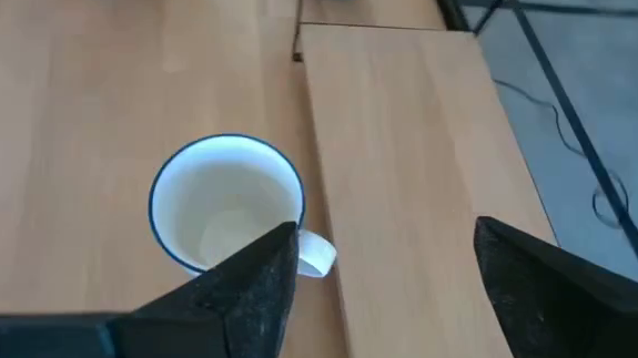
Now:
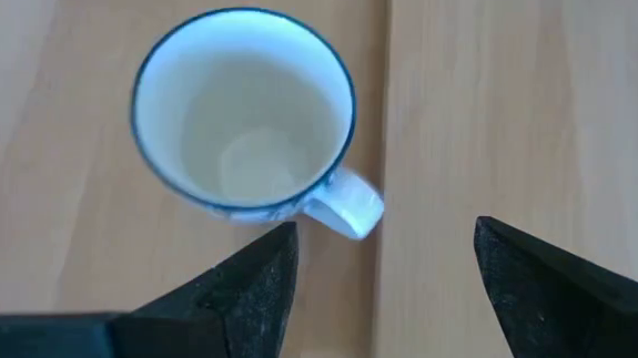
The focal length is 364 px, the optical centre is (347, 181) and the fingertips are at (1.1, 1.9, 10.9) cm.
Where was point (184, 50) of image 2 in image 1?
[188, 163]
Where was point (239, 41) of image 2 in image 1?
[224, 155]
